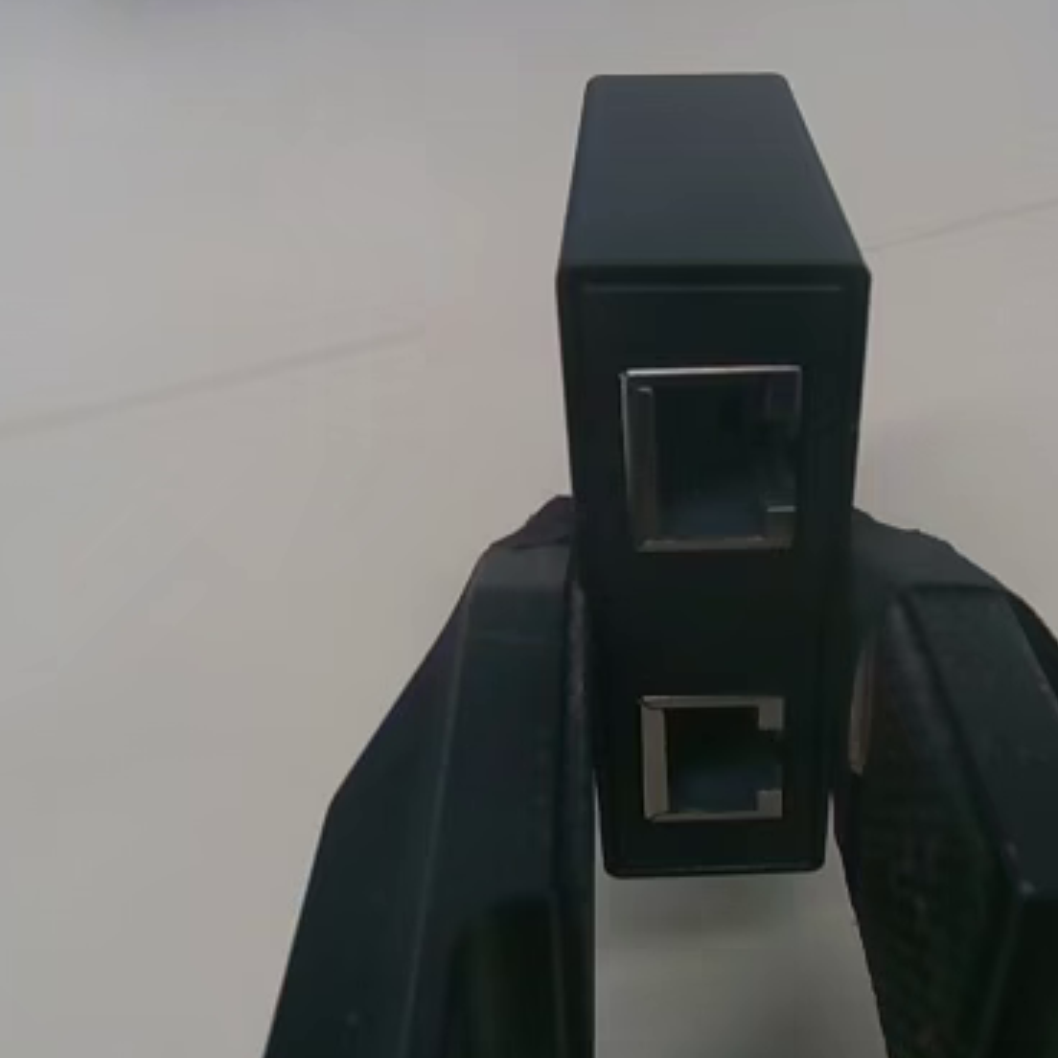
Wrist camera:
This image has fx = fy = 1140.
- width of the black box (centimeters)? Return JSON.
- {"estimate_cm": 1.9}
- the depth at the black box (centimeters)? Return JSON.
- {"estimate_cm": 7.4}
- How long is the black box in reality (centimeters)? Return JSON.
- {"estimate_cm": 7.4}
